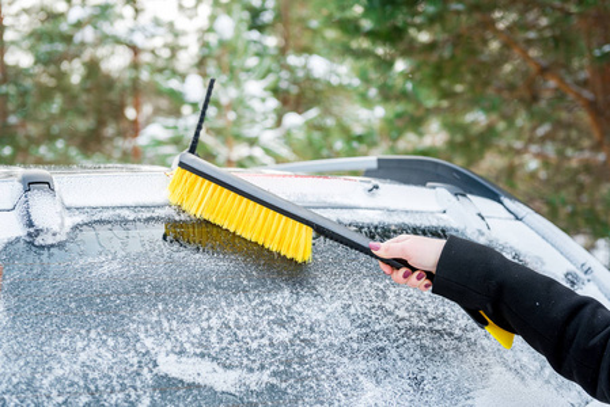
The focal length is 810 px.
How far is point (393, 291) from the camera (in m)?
1.222
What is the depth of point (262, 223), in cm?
127.4
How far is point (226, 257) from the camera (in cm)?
118.6
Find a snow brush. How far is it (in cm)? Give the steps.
Location: (269, 215)
Edge pixels: (177, 168), (511, 337)
Apparent size = √((511 - 177)² + (337 - 168)²) = 374 px
Actual size ≈ 59.0 cm
Distance from the camera = focal length × actual size / apparent size = 810 × 59.0 / 374 = 127.8 cm
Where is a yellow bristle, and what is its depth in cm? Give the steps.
Location: (241, 215)
Edge pixels: (170, 182), (310, 248)
Apparent size = √((310 - 170)² + (248 - 182)²) = 155 px
Actual size ≈ 24.5 cm
Distance from the camera = focal length × actual size / apparent size = 810 × 24.5 / 155 = 128.0 cm
